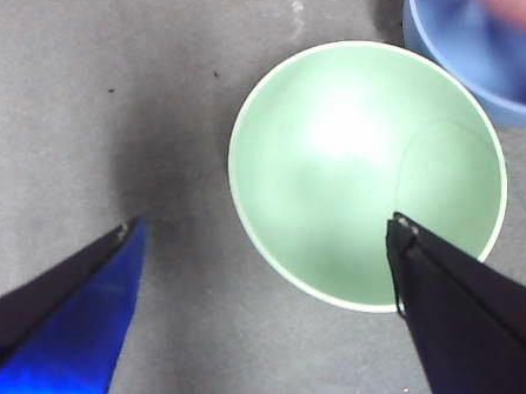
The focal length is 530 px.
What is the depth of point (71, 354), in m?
0.093
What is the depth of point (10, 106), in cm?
37.5
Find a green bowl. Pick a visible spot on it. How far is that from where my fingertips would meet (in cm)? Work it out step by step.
Where the fingertips would meet: pixel (267, 231), depth ≈ 13.3 cm
Green bowl: pixel (365, 171), depth ≈ 35.9 cm
Ahead = object depth − fingertip depth = 35.9 − 13.3 = 22.6 cm
Right of the fingertips ≈ 6.6 cm
Down from the fingertips ≈ 0.5 cm
Total distance = √(ahead² + right² + down²) = √(22.6² + 6.6² + 0.5²) = 23.5 cm
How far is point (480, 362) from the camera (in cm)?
8.9
